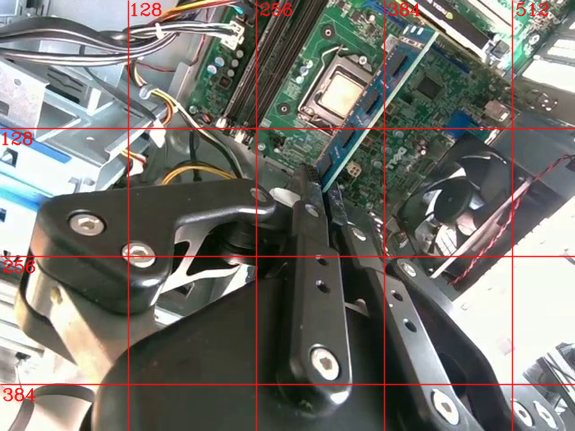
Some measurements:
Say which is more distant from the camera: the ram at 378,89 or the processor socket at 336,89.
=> the processor socket
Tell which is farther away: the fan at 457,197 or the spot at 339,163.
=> the fan at 457,197
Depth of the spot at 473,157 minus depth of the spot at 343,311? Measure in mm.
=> roughly 195 millimetres
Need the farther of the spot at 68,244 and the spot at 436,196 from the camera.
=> the spot at 436,196
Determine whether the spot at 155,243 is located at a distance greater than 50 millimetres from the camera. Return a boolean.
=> true
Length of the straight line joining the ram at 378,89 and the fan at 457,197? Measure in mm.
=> roughly 151 millimetres
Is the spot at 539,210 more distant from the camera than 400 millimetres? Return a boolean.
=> false
